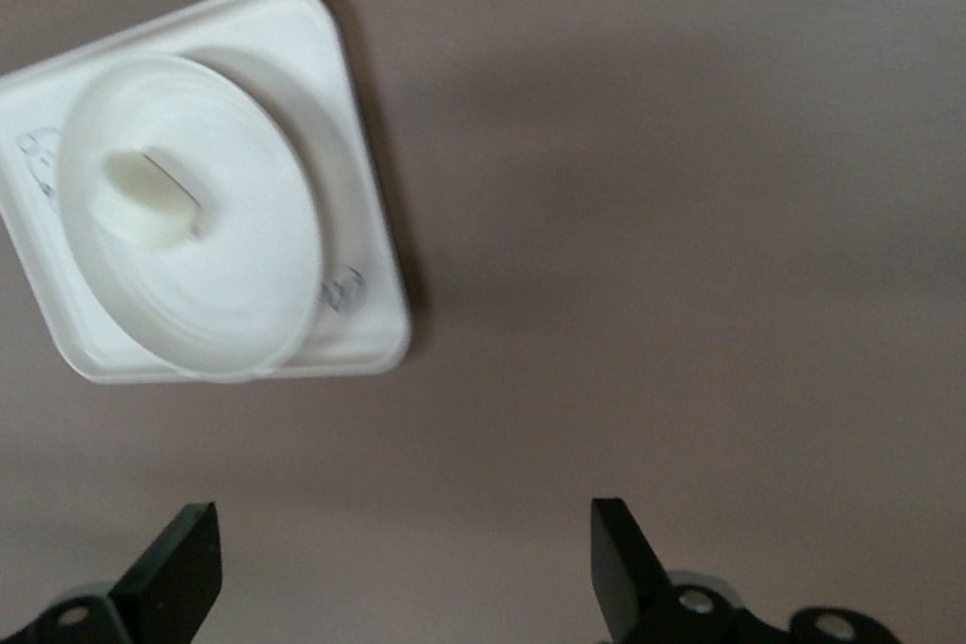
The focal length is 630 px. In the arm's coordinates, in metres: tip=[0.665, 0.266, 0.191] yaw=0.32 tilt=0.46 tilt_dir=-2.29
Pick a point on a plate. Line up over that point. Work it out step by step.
Plate: pixel (221, 299)
Going straight down, the gripper lands at: (565, 281)
Gap right in the image ≈ -0.227 m
Gap up in the image ≈ -0.037 m
Image right, in the arm's axes = (cos(yaw), sin(yaw)) = (cos(0.32), sin(0.32)) = (0.949, 0.315)
Image up, in the arm's axes = (-sin(yaw), cos(yaw)) = (-0.315, 0.949)
Move = gap right × image right + gap up × image up = -0.227 × (0.949, 0.315) + (-0.037) × (-0.315, 0.949) = (-0.204, -0.107) m
Target = tip + move = (0.665, 0.266) + (-0.204, -0.107) = (0.461, 0.159) m
Length of the move = √((-0.204)² + (-0.107)²) = 0.230 m
Lined up to begin with (within 0.02 m)? 0.230 ≥ 0.02, so no
